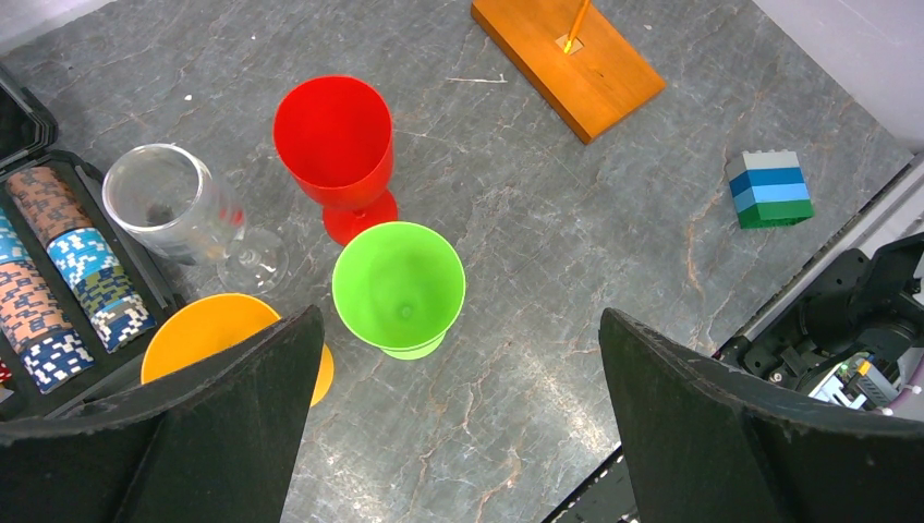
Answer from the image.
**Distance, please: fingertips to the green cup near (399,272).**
approx. 0.229 m

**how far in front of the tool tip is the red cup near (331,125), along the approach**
approx. 0.235 m

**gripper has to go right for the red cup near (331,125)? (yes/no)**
no

